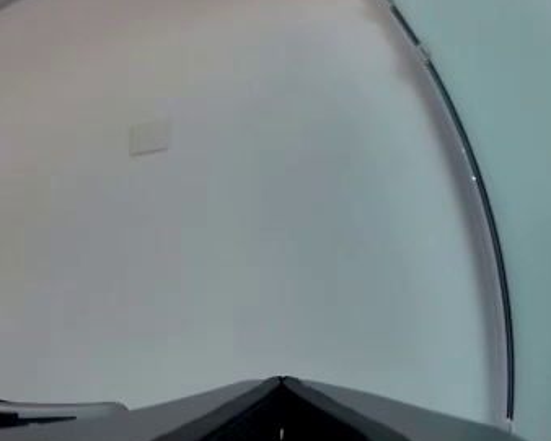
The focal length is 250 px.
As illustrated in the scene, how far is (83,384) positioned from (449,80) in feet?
4.35

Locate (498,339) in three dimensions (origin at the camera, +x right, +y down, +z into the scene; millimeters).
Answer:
(681, 342, 533)

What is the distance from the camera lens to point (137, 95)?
0.58 metres

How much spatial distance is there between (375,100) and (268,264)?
2.014ft

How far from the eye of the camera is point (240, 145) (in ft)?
1.94

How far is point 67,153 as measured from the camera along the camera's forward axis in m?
0.51

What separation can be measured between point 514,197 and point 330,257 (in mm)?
571

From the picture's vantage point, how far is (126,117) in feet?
1.83

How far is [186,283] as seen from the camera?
485 millimetres

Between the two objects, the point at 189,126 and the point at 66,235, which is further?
the point at 189,126

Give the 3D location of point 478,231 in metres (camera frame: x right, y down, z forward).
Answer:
(0.605, 0.017, 0.610)

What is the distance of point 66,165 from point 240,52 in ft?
1.83

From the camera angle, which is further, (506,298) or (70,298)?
(506,298)

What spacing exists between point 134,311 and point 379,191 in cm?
65.2

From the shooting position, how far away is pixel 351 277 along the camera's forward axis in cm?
55.4

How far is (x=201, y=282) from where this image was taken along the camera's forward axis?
0.49 meters

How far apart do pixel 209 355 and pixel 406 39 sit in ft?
4.02

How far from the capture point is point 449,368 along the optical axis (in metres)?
0.54

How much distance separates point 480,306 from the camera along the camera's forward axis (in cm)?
60.3

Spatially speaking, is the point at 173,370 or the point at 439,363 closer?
the point at 173,370

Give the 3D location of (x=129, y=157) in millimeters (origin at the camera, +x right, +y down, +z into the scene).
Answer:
(-338, -155, 533)
